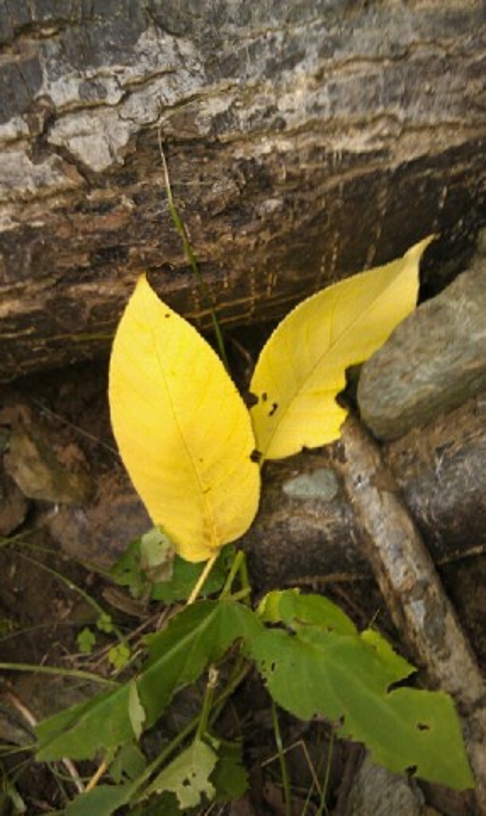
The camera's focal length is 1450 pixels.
1. How wide does the hand have to open to take the large yellow leaf located at x=180, y=429?
4.7 centimeters.
2. Work out how long the large yellow leaf located at x=180, y=429 is.
9.9 centimeters.
3. Measure longest side of the green leaf located at x=152, y=682.
9.1 centimeters.
